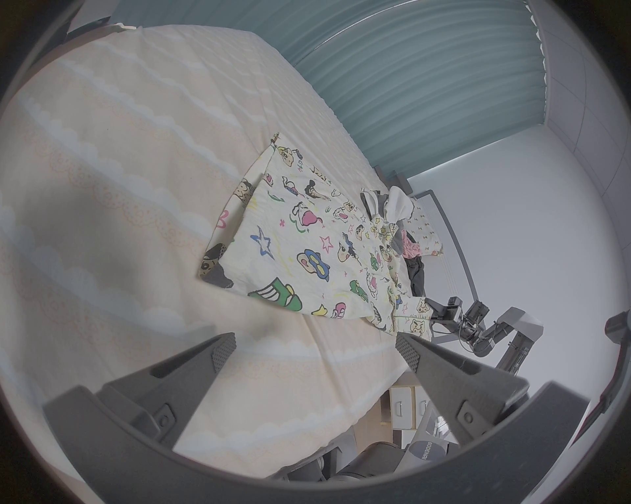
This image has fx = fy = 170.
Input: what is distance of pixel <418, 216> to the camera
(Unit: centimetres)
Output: Around 151.5 cm.
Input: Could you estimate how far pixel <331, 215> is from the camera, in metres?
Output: The depth is 0.304 m.
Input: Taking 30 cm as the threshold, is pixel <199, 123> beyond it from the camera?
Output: nope
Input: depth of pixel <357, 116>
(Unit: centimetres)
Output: It's about 118.0 cm away.
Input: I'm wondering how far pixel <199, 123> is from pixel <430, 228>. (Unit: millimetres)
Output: approx 1744 mm
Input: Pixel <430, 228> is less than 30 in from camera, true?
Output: nope
